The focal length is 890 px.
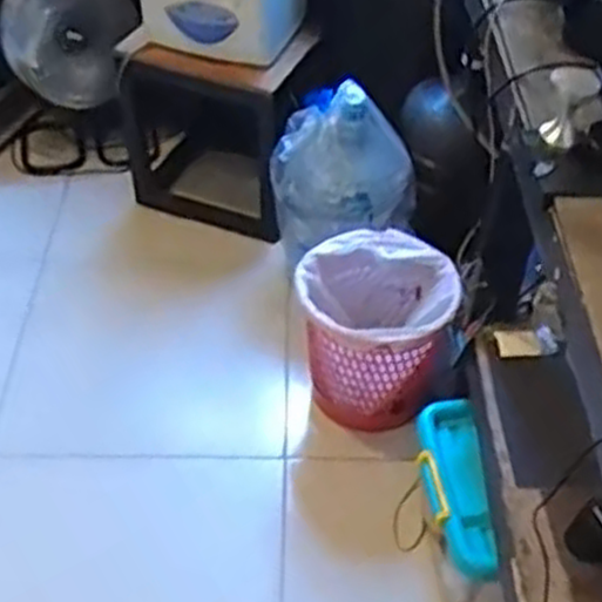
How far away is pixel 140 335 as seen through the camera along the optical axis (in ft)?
7.78

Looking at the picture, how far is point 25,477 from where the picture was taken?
1941 mm

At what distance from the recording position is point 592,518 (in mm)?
1189

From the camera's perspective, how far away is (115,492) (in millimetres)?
1945

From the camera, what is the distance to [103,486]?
1.95 meters

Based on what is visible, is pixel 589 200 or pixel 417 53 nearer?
pixel 589 200

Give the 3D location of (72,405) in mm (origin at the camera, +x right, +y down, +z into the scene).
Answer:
(-583, 273, 2327)

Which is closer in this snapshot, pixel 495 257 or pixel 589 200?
pixel 589 200

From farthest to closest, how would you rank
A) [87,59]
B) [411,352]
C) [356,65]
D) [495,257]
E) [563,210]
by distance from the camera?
[87,59] → [356,65] → [411,352] → [495,257] → [563,210]

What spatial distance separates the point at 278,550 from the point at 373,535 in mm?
211

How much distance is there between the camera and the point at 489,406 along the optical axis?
4.700 ft

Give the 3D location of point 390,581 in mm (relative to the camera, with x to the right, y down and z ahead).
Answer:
(177, 561, 1719)

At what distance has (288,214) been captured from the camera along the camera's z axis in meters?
2.34

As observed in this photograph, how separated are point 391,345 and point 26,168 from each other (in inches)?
57.54

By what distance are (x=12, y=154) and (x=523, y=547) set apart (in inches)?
79.83

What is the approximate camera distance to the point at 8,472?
6.361 ft

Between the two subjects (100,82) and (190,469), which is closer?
(190,469)

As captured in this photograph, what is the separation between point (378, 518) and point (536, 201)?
0.90m

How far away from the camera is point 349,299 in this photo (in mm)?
1974

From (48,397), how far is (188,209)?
0.62 metres

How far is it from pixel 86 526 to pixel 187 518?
0.21 meters

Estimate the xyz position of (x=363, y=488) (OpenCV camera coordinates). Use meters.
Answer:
(0.130, 0.394, 1.827)

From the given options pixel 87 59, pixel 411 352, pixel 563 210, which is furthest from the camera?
pixel 87 59
